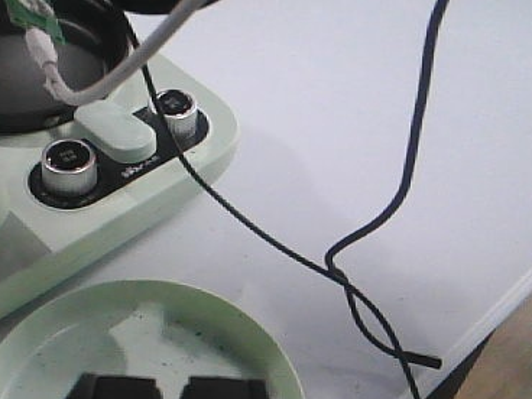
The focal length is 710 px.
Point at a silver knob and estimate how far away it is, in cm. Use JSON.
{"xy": [67, 161], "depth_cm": 42.7}
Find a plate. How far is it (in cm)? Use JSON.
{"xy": [164, 331], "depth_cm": 43.9}
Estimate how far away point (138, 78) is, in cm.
51.1
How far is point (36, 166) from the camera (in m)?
0.443
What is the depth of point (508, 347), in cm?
145.0
